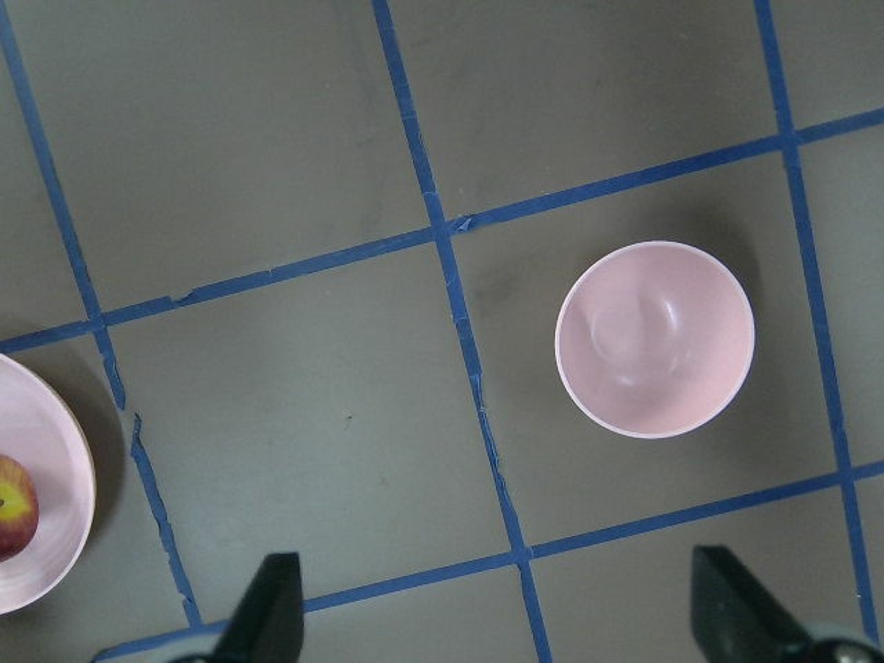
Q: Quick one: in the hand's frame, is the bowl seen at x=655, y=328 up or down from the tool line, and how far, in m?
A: For the arm to point straight at the bowl seen at x=655, y=328, its up/down shift in the gripper's own frame is 0.033 meters up.
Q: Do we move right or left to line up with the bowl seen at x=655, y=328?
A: right
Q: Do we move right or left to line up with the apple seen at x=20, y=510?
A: left
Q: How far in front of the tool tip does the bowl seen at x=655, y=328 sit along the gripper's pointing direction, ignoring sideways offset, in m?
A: I'd say 0.275 meters.
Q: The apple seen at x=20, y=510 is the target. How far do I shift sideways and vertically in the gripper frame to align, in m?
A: Shift 0.292 meters to the left and 0.084 meters down.
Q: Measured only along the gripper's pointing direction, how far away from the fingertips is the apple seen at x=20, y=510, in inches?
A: About 9.7 inches along the axis.
